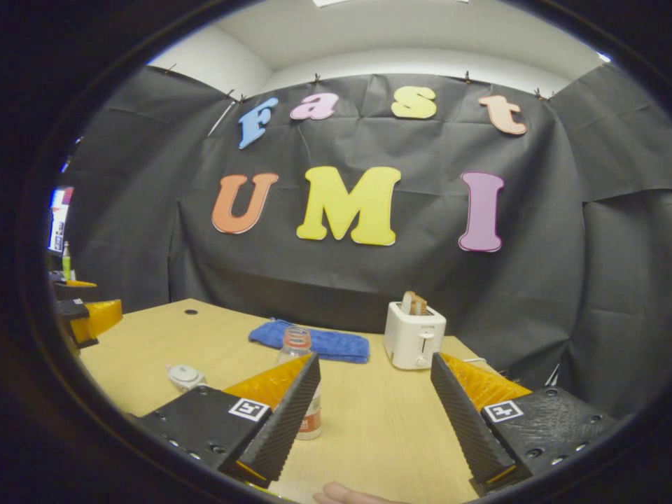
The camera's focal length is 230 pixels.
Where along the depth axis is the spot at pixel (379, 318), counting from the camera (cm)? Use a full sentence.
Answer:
The distance from the camera to the spot at pixel (379, 318) is 72.3 cm.
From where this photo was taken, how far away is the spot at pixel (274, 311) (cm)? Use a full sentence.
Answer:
The distance from the camera to the spot at pixel (274, 311) is 83.7 cm.
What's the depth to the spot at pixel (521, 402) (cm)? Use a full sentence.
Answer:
Along the camera's viewing axis, the spot at pixel (521, 402) is 4.7 cm out.
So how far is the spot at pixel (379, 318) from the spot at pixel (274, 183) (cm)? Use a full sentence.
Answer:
The spot at pixel (379, 318) and the spot at pixel (274, 183) are 73.9 cm apart.
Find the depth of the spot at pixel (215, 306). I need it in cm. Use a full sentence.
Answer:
The distance between the camera and the spot at pixel (215, 306) comes out to 89.3 cm.
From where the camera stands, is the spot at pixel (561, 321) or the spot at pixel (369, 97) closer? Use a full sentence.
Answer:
Of the spot at pixel (561, 321) and the spot at pixel (369, 97), the lower depth value goes to the spot at pixel (561, 321).
